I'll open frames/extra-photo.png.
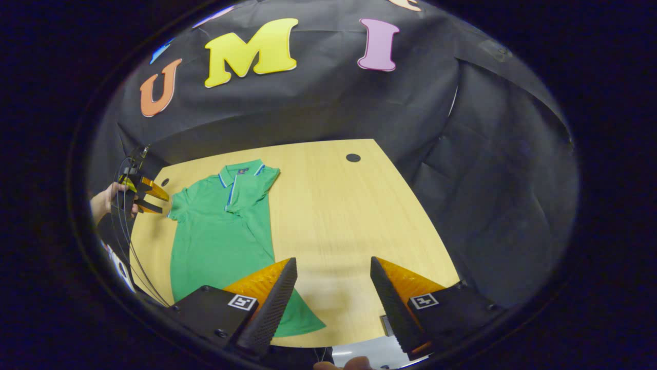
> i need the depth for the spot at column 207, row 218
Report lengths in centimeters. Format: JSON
{"result_cm": 35}
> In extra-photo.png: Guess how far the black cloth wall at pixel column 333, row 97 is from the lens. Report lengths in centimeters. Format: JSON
{"result_cm": 52}
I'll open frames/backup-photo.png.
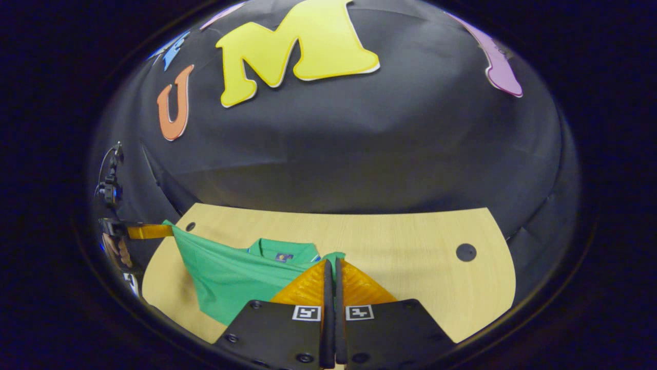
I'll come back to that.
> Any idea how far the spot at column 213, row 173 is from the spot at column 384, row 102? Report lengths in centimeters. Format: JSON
{"result_cm": 49}
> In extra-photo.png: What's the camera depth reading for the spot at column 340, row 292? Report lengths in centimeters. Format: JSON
{"result_cm": 26}
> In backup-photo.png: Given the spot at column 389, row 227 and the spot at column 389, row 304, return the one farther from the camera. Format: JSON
{"result": "spot at column 389, row 227"}
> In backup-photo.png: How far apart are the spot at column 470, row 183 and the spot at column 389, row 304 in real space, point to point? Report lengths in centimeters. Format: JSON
{"result_cm": 39}
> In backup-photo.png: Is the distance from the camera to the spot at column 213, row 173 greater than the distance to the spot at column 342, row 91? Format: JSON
{"result": true}
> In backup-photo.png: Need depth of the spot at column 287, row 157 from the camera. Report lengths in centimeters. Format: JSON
{"result_cm": 33}
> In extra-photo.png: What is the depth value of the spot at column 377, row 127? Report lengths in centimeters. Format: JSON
{"result_cm": 64}
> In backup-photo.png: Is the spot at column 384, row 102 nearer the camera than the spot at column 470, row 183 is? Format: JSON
{"result": true}
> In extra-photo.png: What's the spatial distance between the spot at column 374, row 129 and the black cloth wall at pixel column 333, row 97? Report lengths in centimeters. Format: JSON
{"result_cm": 24}
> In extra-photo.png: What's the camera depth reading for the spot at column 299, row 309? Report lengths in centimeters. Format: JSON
{"result_cm": 22}
